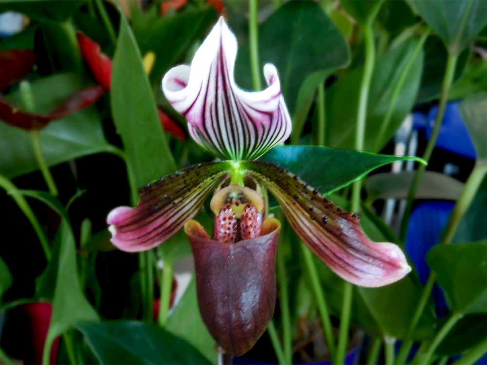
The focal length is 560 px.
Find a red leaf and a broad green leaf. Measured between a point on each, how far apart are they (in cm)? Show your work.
Red leaf: pixel (96, 60), depth ≈ 22.5 cm
Broad green leaf: pixel (138, 112), depth ≈ 20.2 cm
Offset across the image ≈ 3.2 cm
Depth offset = 22.5 − 20.2 = 2.3 cm
Distance = √(offset across the image² + depth offset²) = √(3.2² + 2.3²) = 3.9 cm
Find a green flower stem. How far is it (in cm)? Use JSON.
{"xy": [431, 140], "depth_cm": 26.4}
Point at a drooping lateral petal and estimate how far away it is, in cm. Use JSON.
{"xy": [330, 229], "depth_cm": 18.1}
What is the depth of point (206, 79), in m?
0.158
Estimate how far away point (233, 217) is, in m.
0.196
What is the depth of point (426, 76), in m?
0.312
